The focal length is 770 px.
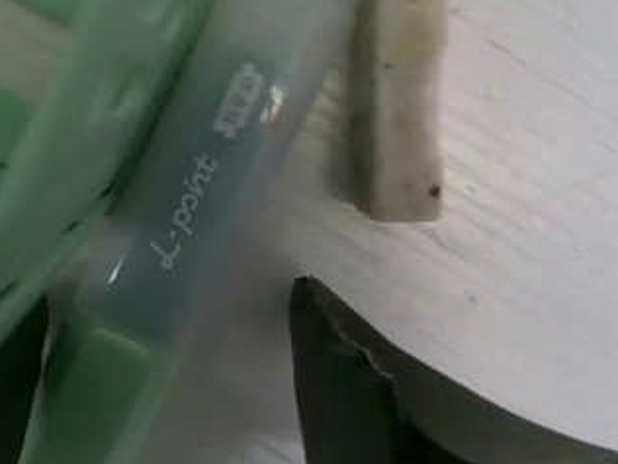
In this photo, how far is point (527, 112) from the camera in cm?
15.2

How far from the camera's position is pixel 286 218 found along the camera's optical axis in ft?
0.490

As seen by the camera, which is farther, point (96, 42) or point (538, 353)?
point (538, 353)

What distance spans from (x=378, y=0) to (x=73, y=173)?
7.6 centimetres

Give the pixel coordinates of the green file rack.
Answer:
(139, 24)

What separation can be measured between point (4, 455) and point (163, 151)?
0.057 metres

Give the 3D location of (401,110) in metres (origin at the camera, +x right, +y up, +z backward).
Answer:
(0.015, 0.020, -0.131)

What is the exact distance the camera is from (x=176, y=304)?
136 millimetres

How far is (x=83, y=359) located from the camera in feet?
0.435

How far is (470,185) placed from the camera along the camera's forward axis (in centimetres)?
15.3

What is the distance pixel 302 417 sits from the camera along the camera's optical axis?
0.147 m

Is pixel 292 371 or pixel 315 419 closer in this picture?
pixel 315 419

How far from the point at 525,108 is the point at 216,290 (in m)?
0.068

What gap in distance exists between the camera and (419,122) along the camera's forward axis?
0.131m

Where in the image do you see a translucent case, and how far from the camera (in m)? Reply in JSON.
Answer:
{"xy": [198, 171], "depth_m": 0.132}

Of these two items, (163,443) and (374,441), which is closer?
(374,441)

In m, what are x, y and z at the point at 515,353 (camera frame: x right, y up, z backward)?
(0.040, -0.024, -0.160)

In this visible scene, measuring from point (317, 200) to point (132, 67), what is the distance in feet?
0.254

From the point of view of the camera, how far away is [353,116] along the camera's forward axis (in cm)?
14.5
